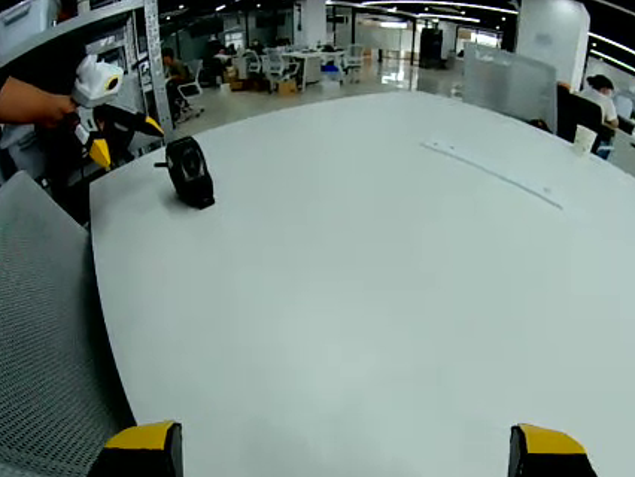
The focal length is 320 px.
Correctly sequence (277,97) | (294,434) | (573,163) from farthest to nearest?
1. (277,97)
2. (573,163)
3. (294,434)

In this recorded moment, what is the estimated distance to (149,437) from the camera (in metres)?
0.09

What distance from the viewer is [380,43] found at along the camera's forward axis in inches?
196.84

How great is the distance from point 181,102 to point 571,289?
4716 mm

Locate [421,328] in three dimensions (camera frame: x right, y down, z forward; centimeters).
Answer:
(8.0, 6.9, 22.7)

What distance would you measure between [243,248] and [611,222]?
53.4 centimetres

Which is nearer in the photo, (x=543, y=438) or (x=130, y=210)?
(x=543, y=438)

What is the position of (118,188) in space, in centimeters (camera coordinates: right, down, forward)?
(-36.9, -10.0, 49.6)

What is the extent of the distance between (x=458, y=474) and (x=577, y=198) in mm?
475

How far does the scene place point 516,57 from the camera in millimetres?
909

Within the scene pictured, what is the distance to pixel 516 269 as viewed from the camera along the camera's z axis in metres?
0.27

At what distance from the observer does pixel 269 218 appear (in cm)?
35.9

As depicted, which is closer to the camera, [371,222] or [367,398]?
[367,398]

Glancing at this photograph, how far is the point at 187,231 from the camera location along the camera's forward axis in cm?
35.1

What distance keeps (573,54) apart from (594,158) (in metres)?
3.36

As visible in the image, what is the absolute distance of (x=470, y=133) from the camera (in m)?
0.60

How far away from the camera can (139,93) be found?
1.27 meters

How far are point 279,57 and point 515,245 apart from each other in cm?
467.4

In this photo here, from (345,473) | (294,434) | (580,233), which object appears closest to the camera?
(345,473)

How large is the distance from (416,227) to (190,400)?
27.4cm

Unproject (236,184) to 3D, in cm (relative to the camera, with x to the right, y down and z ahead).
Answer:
(-11.6, -7.8, 43.4)

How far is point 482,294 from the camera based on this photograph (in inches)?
9.80

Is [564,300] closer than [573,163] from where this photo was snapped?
Yes
